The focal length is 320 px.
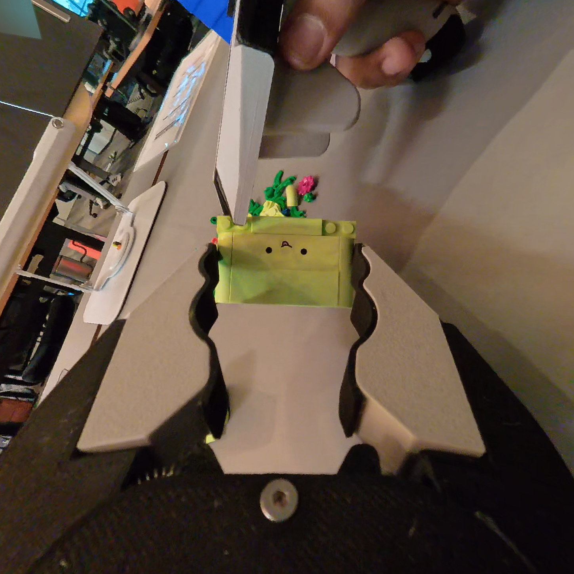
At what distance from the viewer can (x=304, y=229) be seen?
0.471 ft

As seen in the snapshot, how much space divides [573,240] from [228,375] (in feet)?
0.639

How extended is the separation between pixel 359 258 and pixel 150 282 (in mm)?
321

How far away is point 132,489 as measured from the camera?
0.170ft

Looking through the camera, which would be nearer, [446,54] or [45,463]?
[45,463]

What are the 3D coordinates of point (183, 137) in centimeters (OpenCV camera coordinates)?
(-16.5, -23.9, 50.5)

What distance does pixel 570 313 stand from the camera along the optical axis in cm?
10.9

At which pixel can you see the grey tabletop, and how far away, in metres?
[521,232], 0.128 metres

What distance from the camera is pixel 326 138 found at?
0.575 ft

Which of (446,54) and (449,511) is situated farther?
(446,54)

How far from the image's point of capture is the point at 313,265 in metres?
0.143

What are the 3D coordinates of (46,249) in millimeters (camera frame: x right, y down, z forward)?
(-1144, -179, 1508)

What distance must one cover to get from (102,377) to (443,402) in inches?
3.06

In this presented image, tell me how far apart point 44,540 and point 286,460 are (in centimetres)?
13.2

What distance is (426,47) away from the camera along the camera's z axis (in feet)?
0.595

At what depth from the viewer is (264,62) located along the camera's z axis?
0.115 meters

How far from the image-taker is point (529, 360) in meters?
0.112

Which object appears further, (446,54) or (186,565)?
(446,54)
